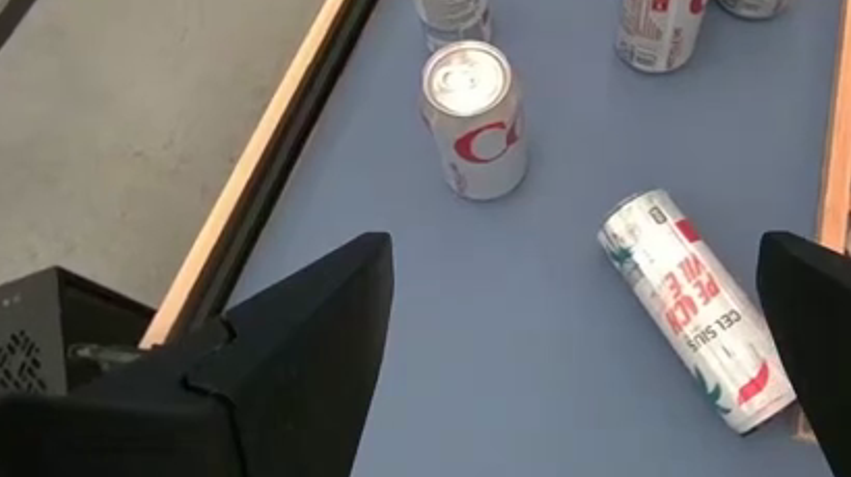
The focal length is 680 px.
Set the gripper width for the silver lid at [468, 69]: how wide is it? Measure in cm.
5.6 centimetres
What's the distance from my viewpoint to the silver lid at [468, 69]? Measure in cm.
42.3 centimetres
